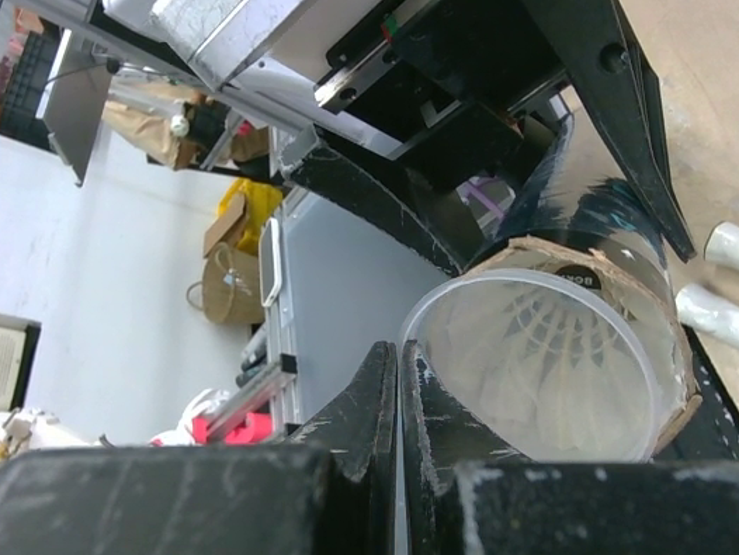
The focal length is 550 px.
> What's the z-distance of the point at (69, 412) from the camera? No need to be exact.
2.1 metres
> how far apart the point at (561, 224) and the point at (278, 96)
No need to be exact.
0.6 metres
> Tell me the distance between the camera and the point at (75, 358). No need to be exact.
2.2 metres
> Range to the point at (135, 426)? No need to be exact.
2.2 metres
> Hey, which is nearer the camera, the point at (124, 423) or the point at (561, 224)?
the point at (561, 224)
> depth from camera for the point at (278, 96)
No need to be exact.
0.7 metres
> What distance is the point at (486, 217) from the camera at? No need to be exact.
0.5 metres
> Distance from the point at (135, 426) to the point at (75, 358)? No need to be exact.
0.4 metres
